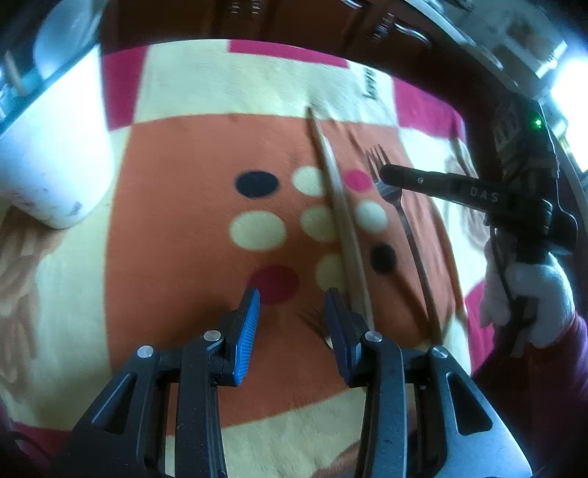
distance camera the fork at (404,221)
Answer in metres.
Roughly 0.217 metres
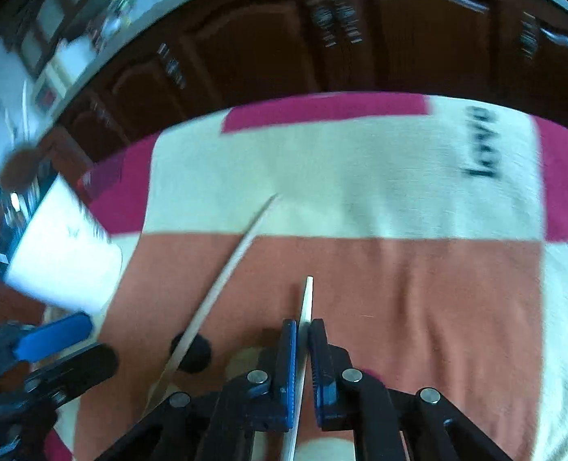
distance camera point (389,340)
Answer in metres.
Roughly 0.115 metres
